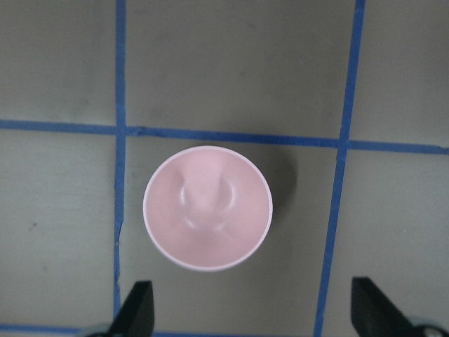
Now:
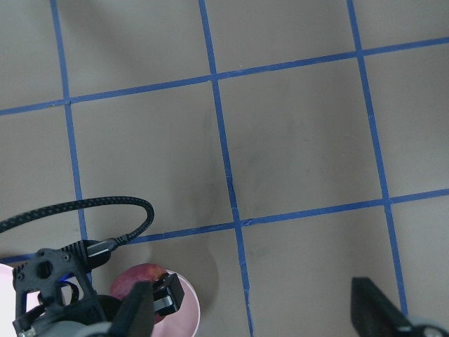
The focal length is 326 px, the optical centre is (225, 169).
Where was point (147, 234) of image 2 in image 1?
out of view
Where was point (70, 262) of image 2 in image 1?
moved
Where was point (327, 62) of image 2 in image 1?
out of view
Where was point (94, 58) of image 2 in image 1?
out of view
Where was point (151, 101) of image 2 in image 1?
out of view
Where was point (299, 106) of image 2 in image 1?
out of view
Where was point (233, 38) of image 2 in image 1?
out of view
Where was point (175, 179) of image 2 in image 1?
out of view
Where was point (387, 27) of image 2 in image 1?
out of view
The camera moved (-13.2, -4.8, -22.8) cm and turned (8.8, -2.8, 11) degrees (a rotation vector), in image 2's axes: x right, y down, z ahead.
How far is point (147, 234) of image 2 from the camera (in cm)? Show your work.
Match in image 1: out of view, so can't triangulate
Depth ≈ 51.8 cm
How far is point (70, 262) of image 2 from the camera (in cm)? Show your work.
Match in image 1: it moved, so can't triangulate
Depth ≈ 29.8 cm
